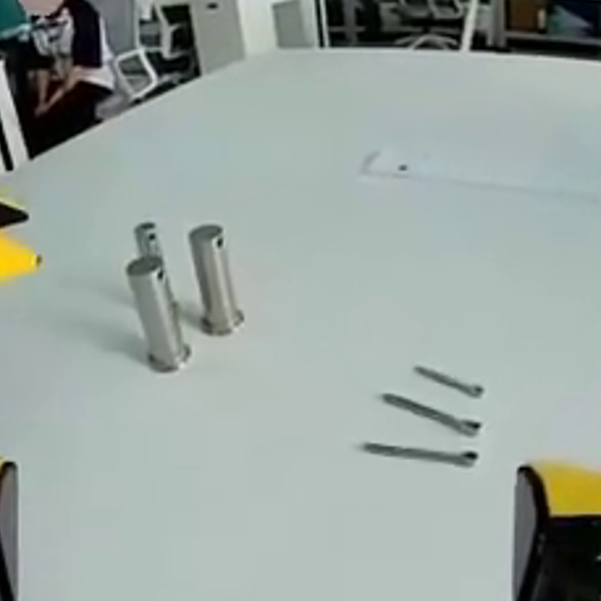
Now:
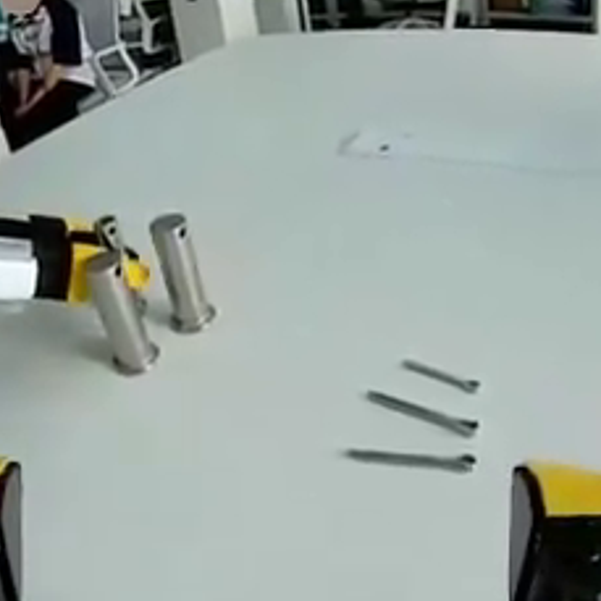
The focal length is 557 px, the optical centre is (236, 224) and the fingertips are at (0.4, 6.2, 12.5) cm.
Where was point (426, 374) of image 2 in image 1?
[435, 379]
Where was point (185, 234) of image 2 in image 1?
[221, 244]
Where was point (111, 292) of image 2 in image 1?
[152, 294]
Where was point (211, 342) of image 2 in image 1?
[239, 344]
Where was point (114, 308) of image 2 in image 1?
[153, 309]
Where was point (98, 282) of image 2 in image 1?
[140, 284]
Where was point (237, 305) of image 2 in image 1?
[264, 310]
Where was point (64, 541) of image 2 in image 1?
[80, 534]
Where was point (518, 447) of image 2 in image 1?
[520, 453]
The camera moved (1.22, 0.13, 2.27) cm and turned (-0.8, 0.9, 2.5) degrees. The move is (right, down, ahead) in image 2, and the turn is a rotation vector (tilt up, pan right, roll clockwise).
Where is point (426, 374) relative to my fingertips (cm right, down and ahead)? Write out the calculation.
In image 1: (435, 379)
Lens distortion: too large to triangulate
Estimated depth ~ 24.5 cm
Right of the camera ~ 8.9 cm
Down from the camera ~ 7.0 cm
Offset = (right, down, depth) - fingertips = (8.9, 7.0, 24.5) - (0.4, 6.2, 12.5) = (8.5, 0.8, 12.0) cm
Would the fingertips close on that exact spot? no
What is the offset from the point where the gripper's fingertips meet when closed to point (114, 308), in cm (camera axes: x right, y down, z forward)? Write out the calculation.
In image 1: (153, 309)
Lens distortion: small
With the camera's turn undone = (153, 309) rotated by (0.8, -0.9, -2.5) degrees = (148, 305)
Shift in x = 148 - 114 = 34 px
Pixels from centre = 148 - 236 = -88 px
Depth = (focal length * move right - pixels from centre * move ahead) / shift = (557 * 1.22 - (-88) * 2.27) / 34 = (679.54 - (-199.76)) / 34 = 879.3 / 34 = 25.9 cm
Right of the camera ~ -5.8 cm
Down from the camera ~ 4.0 cm
Offset = (right, down, depth) - fingertips = (-5.8, 4.0, 25.9) - (0.4, 6.2, 12.5) = (-6.2, -2.2, 13.4) cm
Would the fingertips close on that exact spot? no
